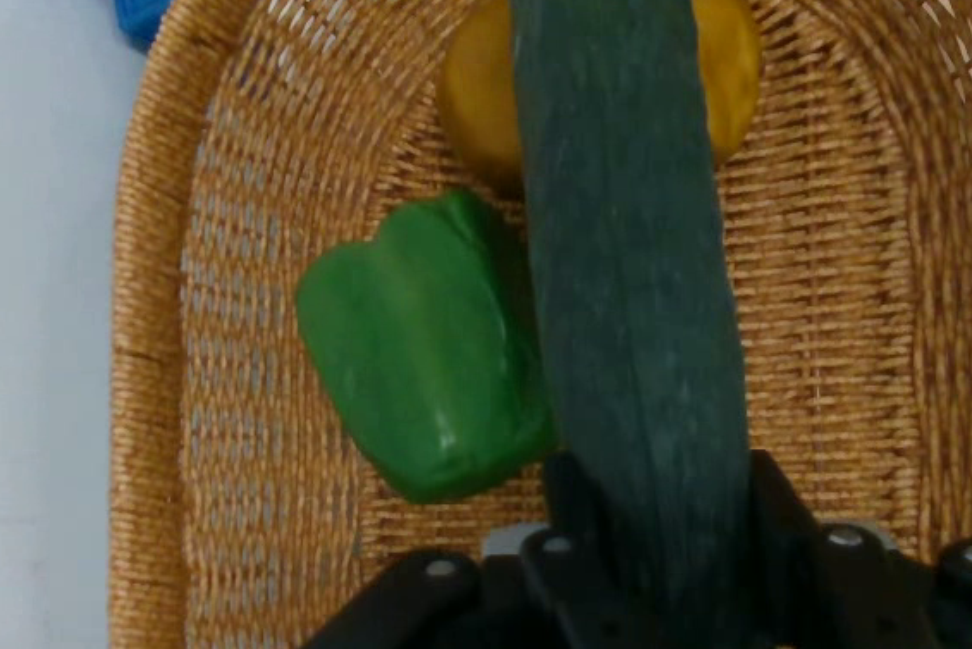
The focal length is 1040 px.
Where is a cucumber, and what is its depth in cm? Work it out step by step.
Location: (627, 293)
Endpoints: (538, 325), (733, 301)
Size in the image = sqrt((733 - 538)**2 + (325 - 301)**2) = 196 px
Real size ~ 3.4 cm
Distance = focal length * real size / size in the image = 1040 * 3.4 / 196 = 18.0 cm
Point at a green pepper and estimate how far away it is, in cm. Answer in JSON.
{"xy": [424, 346], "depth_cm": 27.5}
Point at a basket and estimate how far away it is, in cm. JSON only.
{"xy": [147, 414], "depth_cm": 31.4}
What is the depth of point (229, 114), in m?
0.327
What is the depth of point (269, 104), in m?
0.332
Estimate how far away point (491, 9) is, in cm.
29.1
